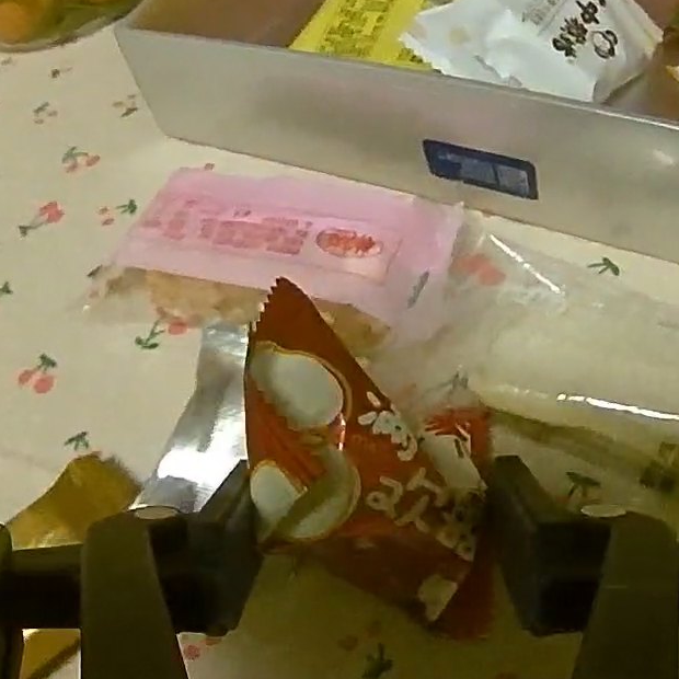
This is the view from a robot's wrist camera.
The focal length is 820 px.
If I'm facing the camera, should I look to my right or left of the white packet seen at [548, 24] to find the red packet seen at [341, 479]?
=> Right.
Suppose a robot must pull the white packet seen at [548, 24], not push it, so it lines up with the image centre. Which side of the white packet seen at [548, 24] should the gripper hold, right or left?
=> Left.
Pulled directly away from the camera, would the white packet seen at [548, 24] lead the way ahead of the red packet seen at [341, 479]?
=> Yes.
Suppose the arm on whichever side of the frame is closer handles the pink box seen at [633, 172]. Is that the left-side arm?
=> No.
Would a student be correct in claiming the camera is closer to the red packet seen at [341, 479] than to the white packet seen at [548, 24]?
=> Yes.
